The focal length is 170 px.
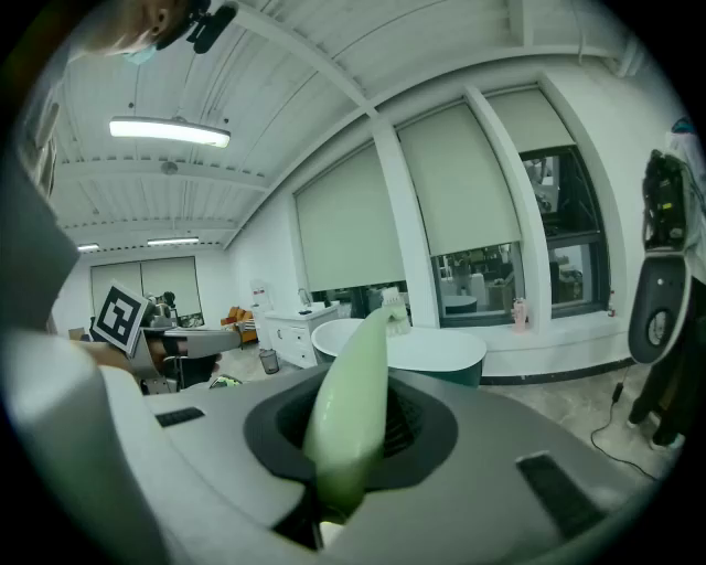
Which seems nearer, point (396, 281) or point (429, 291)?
point (429, 291)

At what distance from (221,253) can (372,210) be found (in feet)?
18.02

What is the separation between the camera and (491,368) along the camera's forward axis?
0.99 meters

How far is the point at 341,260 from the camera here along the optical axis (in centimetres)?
198.0

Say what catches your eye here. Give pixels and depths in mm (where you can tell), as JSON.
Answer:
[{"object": "bathtub", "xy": [430, 352], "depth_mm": 1214}, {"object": "brush", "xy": [359, 354]}]

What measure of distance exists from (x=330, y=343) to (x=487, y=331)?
134.2cm

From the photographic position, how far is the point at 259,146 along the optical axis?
157.1cm

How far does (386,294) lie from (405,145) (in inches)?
68.86

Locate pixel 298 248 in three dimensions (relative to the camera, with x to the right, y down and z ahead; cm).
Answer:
(-82.9, -45.9, 237.6)

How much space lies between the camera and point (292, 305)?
8.098ft

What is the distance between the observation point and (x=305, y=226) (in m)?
2.32

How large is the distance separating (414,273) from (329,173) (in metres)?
1.66

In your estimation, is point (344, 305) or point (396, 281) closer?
point (396, 281)

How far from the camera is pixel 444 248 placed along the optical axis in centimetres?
129.8

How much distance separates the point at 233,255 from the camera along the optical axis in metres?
4.32

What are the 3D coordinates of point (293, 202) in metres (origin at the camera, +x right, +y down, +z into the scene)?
(-0.946, -1.214, 2.394)

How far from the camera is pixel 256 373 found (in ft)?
6.26

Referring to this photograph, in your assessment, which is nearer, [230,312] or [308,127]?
[308,127]
